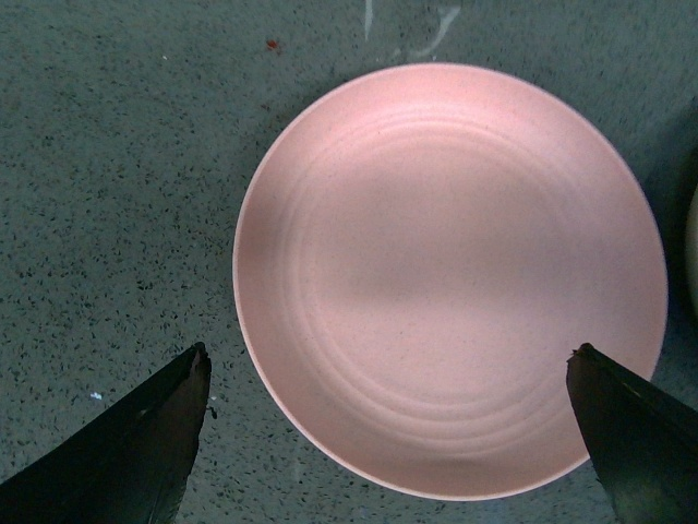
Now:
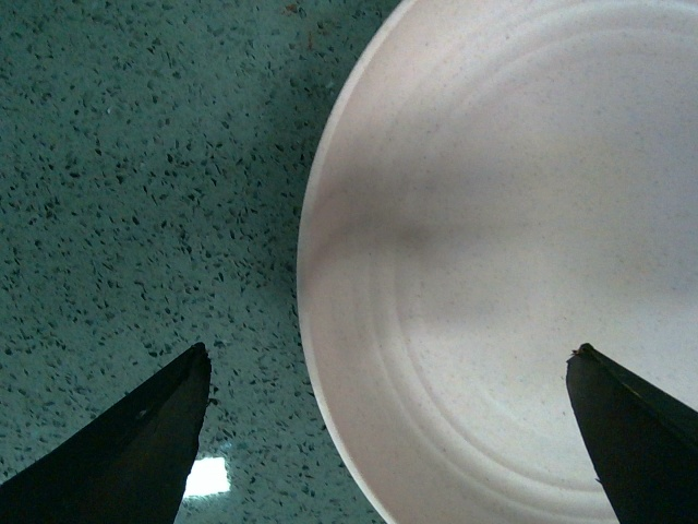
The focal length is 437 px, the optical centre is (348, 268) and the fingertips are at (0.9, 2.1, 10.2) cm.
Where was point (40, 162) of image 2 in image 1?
[103, 167]
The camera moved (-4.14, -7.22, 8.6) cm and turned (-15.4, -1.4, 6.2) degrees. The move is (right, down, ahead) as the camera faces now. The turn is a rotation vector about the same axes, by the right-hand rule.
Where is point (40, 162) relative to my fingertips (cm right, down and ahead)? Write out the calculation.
Same point in image 1: (103, 167)
Lens distortion: small
Without the rotation = (103, 167) rotated by (15.4, 1.4, -6.2) degrees = (77, 65)
Shift in y = 65 − 162 = -97 px
Pixels from centre = 65 − 268 = -203 px
Depth = (focal length × move down − pixels from centre × move ahead) ÷ shift = (437 × (-7.22) − (-203) × 8.6) ÷ (-97) = (-3155.14 − (-1745.8)) ÷ (-97) = -1409.34 ÷ (-97) = 14.5 cm
Right of the camera ≈ -10.4 cm
Down from the camera ≈ -3.6 cm
Offset = (right, down, depth) − fingertips = (-10.4, -3.6, 14.5) − (0.9, 2.1, 10.2) = (-11.3, -5.7, 4.3) cm
Is that point where the fingertips would close? no
